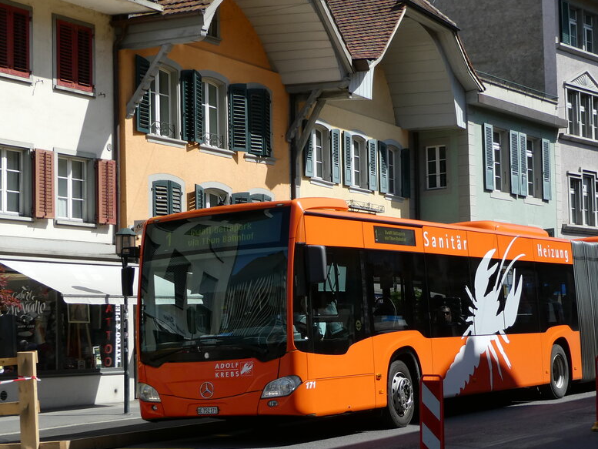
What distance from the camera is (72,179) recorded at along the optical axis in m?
24.8

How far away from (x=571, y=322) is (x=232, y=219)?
985 cm

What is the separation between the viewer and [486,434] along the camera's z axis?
1527cm

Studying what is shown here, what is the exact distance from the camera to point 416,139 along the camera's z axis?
37.3 meters

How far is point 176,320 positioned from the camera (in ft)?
49.8

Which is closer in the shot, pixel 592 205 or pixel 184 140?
pixel 184 140

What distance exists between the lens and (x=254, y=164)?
29533 mm

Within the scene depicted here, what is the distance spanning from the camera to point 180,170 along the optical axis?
27102mm

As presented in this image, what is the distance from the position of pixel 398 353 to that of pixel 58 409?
10.1m

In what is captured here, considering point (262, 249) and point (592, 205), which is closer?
point (262, 249)

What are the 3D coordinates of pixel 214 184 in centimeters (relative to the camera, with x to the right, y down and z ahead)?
(-204, -96, 2808)

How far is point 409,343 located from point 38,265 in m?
9.27

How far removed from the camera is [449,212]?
1456 inches

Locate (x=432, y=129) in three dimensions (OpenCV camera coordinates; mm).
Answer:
(4232, -2988, 36847)

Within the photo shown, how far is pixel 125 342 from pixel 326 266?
10.7 metres

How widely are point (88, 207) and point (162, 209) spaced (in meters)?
2.07

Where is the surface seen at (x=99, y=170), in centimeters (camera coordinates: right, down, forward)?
(-425, -115, 2494)

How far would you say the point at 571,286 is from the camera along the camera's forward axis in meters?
22.9

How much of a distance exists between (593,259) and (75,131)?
441 inches

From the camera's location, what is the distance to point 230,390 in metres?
14.7

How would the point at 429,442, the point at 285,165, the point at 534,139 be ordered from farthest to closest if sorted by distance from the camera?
the point at 534,139 > the point at 285,165 > the point at 429,442

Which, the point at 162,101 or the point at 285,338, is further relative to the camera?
the point at 162,101

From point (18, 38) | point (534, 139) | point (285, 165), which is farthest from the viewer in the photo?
point (534, 139)
